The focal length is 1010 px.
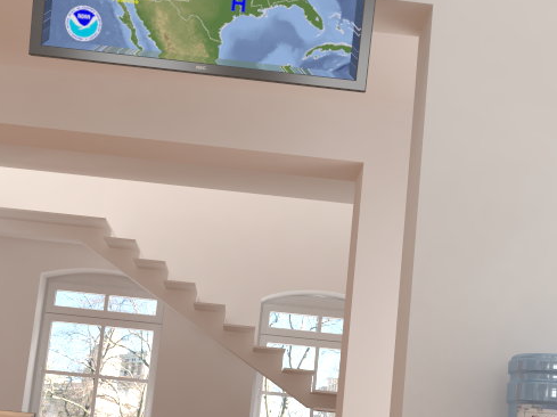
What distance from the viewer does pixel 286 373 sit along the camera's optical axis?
31.6 ft

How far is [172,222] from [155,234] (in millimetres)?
215

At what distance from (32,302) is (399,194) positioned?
5077 mm

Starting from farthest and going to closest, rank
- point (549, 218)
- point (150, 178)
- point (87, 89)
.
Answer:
point (150, 178) > point (87, 89) > point (549, 218)

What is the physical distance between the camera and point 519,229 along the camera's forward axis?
164 inches

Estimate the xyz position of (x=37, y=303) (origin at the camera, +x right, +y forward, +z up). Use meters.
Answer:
(-2.49, 10.43, -0.98)

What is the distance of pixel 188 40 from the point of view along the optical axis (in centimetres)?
421

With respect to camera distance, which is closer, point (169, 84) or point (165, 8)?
point (165, 8)

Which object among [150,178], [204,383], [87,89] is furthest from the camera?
[204,383]

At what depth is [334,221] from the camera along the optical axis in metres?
10.7

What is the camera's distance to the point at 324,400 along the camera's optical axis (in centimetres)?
963

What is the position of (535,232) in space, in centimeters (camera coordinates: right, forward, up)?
(107, 417, -10)

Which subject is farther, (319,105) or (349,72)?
(319,105)

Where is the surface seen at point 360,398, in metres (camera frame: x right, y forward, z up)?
(0.53, 6.41, -1.22)

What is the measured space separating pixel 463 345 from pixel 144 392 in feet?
28.7

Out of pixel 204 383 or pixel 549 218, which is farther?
pixel 204 383

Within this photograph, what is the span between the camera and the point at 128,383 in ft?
40.4

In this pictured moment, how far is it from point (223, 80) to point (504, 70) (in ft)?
8.89

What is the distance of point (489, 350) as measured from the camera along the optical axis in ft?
13.3

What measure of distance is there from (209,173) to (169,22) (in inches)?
189

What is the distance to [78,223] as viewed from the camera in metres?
9.79

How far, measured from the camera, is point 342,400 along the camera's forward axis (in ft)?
21.3

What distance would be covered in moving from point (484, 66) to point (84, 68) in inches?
128
